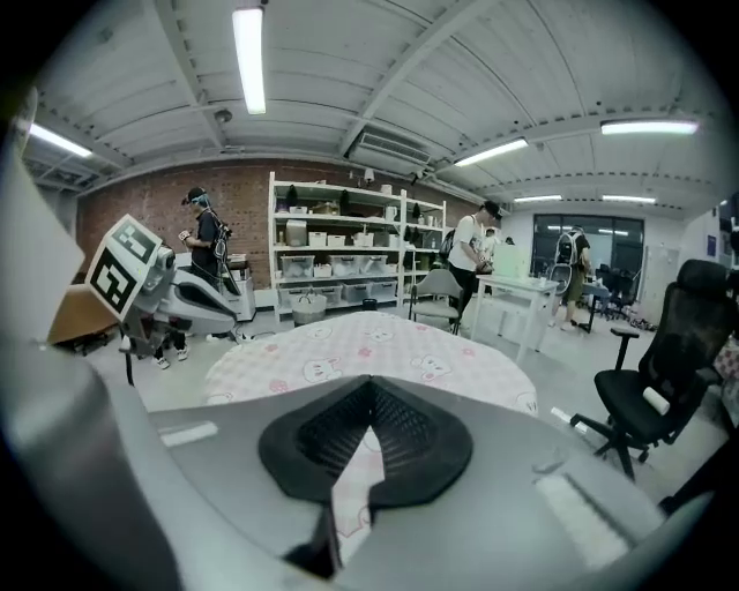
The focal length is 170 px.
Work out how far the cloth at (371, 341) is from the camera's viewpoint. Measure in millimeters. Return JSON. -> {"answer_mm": 481}
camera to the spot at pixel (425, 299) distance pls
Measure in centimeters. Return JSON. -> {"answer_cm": 341.4}
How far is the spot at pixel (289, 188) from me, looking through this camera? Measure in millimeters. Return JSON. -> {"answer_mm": 1990}
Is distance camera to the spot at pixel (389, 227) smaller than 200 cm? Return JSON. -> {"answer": false}
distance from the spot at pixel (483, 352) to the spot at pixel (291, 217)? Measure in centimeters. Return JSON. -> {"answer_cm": 237.9}
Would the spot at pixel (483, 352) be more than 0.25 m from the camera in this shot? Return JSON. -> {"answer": true}
